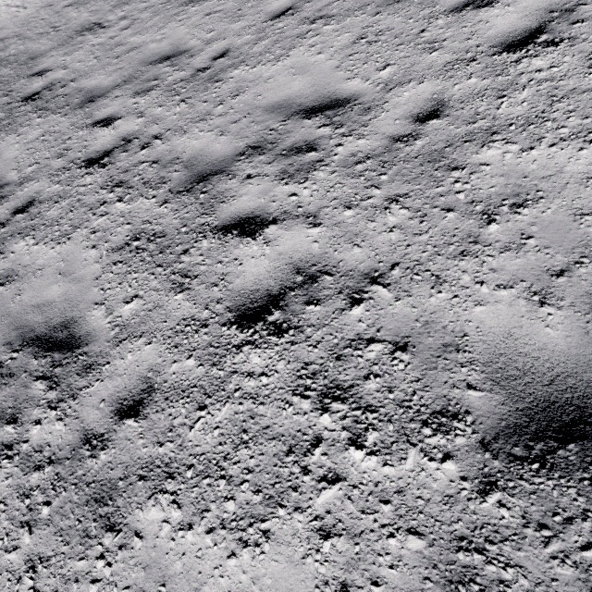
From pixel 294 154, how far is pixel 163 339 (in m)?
2.55

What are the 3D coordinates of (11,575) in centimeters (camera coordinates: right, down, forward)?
(-208, 205, 217)

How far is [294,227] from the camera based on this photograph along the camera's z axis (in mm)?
3004

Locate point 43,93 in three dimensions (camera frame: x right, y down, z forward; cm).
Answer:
(-556, -446, 653)

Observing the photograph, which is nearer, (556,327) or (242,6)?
(556,327)

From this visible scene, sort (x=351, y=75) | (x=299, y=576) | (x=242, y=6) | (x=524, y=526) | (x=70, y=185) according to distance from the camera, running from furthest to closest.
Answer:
(x=242, y=6)
(x=70, y=185)
(x=351, y=75)
(x=299, y=576)
(x=524, y=526)

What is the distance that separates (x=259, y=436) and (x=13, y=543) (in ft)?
6.84

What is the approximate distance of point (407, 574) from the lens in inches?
65.2

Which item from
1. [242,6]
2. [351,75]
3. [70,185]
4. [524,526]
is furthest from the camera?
[242,6]

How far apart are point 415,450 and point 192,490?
159 cm

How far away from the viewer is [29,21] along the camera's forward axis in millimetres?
9219

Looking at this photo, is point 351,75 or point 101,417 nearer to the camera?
point 101,417

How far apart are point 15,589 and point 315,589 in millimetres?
2194

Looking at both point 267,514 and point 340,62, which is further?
point 340,62

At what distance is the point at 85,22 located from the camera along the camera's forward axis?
8.04 m

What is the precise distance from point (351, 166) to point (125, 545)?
3.79m

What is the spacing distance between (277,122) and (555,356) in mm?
3848

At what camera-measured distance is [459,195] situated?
8.80 ft

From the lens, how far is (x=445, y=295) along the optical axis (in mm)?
2303

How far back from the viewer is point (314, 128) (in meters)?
3.65

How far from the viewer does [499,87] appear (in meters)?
3.08

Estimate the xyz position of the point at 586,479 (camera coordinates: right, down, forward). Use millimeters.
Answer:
(1596, 1007, 1624)

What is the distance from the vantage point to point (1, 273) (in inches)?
154
